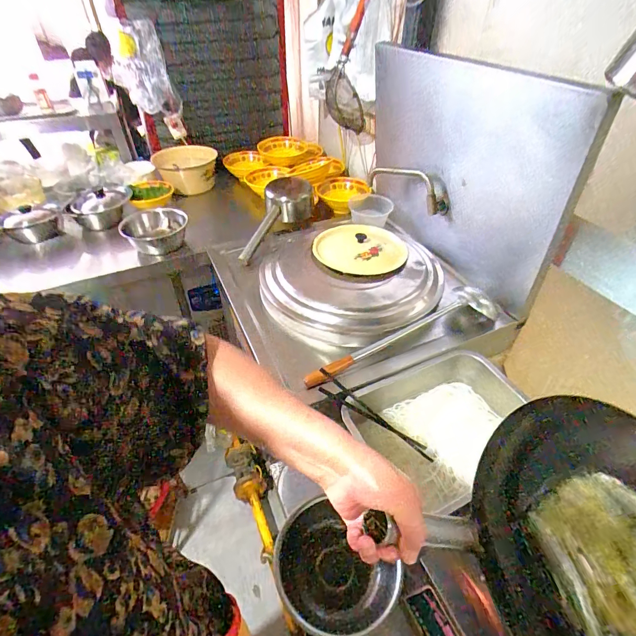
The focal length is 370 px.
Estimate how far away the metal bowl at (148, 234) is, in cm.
115.6
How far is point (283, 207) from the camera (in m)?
1.108
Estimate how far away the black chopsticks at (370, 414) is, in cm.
73.8
